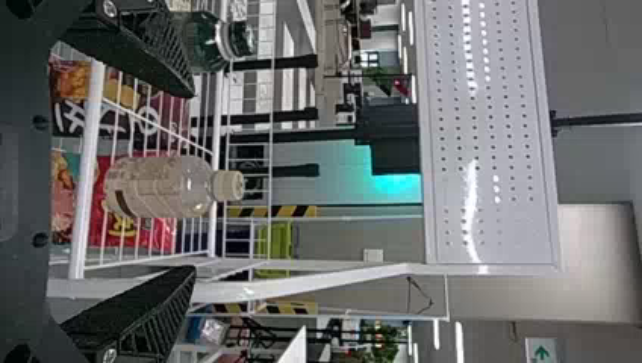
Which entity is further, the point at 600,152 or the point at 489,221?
the point at 600,152

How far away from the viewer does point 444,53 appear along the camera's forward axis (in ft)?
1.73

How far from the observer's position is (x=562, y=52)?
2.35m

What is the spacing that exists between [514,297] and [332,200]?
4.049ft

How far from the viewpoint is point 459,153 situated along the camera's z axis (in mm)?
497

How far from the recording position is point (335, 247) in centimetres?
212.0

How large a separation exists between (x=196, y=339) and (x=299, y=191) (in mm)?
1078

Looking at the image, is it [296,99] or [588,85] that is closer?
[588,85]

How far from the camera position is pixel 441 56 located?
527 mm

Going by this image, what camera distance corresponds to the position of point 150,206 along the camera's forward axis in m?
0.31

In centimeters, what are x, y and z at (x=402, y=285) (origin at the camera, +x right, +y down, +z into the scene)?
(46.6, 64.5, 201.1)

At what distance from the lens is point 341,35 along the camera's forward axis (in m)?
7.93

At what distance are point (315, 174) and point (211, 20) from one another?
1.40 metres

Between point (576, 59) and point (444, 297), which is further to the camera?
point (576, 59)

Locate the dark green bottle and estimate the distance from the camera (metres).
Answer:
[202,41], 0.347 metres

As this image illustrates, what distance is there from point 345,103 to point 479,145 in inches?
329.42

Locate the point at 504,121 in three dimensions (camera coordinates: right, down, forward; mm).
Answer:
(271, -88, 495)

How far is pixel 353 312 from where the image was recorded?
6.453 ft
